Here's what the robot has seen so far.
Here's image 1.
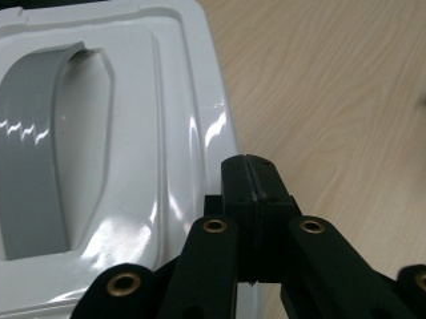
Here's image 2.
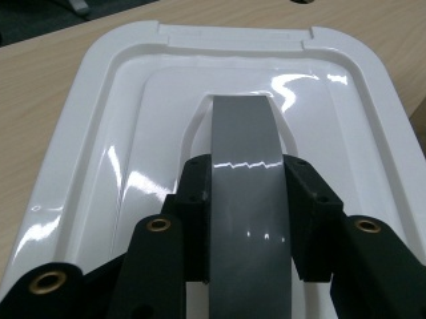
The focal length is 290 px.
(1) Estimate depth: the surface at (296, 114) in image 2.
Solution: 144 mm
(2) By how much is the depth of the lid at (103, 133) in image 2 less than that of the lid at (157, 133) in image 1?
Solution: 32 mm
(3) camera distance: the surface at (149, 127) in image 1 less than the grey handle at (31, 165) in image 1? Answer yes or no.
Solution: No
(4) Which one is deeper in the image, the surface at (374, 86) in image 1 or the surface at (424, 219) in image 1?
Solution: The surface at (374, 86) in image 1
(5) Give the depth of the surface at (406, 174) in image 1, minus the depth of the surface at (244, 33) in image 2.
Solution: 93 mm
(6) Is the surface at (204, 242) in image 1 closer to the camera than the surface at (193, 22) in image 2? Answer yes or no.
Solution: Yes
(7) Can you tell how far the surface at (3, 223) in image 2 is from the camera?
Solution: 229 mm
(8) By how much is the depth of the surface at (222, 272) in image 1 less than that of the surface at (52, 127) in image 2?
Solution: 222 mm
